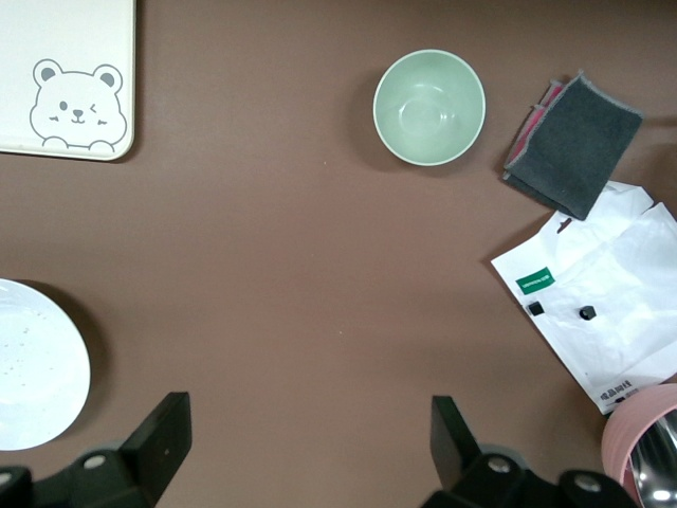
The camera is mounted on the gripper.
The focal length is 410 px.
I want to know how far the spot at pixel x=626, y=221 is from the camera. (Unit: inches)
Approx. 20.0 inches.
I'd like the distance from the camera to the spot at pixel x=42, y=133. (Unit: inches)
Approx. 19.3 inches.
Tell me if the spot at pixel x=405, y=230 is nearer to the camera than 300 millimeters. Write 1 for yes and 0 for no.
0
